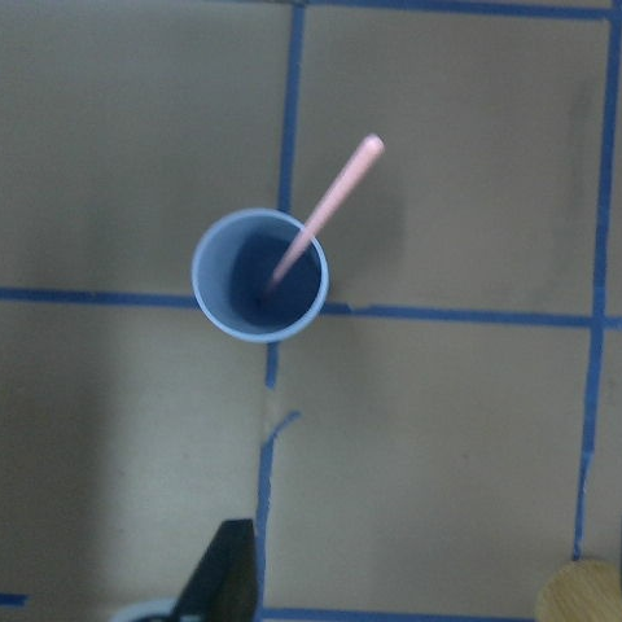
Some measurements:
How much do the fingers need to go left or right to get in line with the cup located at 241,246?
116 millimetres left.

What's the approach distance from the fingertips to the cup located at 241,246?
The cup located at 241,246 is 264 millimetres ahead.

Would you say the end effector should go up or down, in its camera view, to point directly at the cup located at 241,246?
Up.

